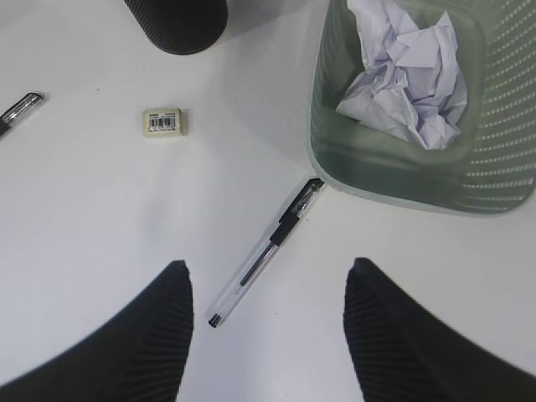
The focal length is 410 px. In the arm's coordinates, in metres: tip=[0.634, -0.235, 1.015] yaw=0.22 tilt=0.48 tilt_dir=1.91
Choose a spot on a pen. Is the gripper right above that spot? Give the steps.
Pen: at (289, 221)
Where the gripper would land: (276, 228)
Error right in the image ≈ 0.012 m
Error up in the image ≈ 0.006 m
Image right, in the arm's axes = (cos(yaw), sin(yaw)) = (cos(0.22), sin(0.22)) = (0.976, 0.218)
Image up, in the arm's axes = (-sin(yaw), cos(yaw)) = (-0.218, 0.976)
Move = error right × image right + error up × image up = 0.012 × (0.976, 0.218) + 0.006 × (-0.218, 0.976) = (0.010, 0.008) m
Goal = tip + move = (0.634, -0.235) + (0.010, 0.008) = (0.644, -0.227) m
Length of the move = √(0.010² + 0.008²) = 0.013 m
Lined up (within 0.02 m)? 0.013 < 0.02, so yes
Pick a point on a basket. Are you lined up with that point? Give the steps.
Basket: at (394, 180)
Where the gripper would land: (276, 228)
Error right in the image ≈ 0.100 m
Error up in the image ≈ 0.040 m
Image right, in the arm's axes = (cos(yaw), sin(yaw)) = (cos(0.22), sin(0.22)) = (0.976, 0.218)
Image up, in the arm's axes = (-sin(yaw), cos(yaw)) = (-0.218, 0.976)
Move = error right × image right + error up × image up = 0.100 × (0.976, 0.218) + 0.040 × (-0.218, 0.976) = (0.089, 0.061) m
Goal = tip + move = (0.634, -0.235) + (0.089, 0.061) = (0.723, -0.174) m
Length of the move = √(0.089² + 0.061²) = 0.108 m
Lined up (within 0.02 m)? 0.108 ≥ 0.02, so no
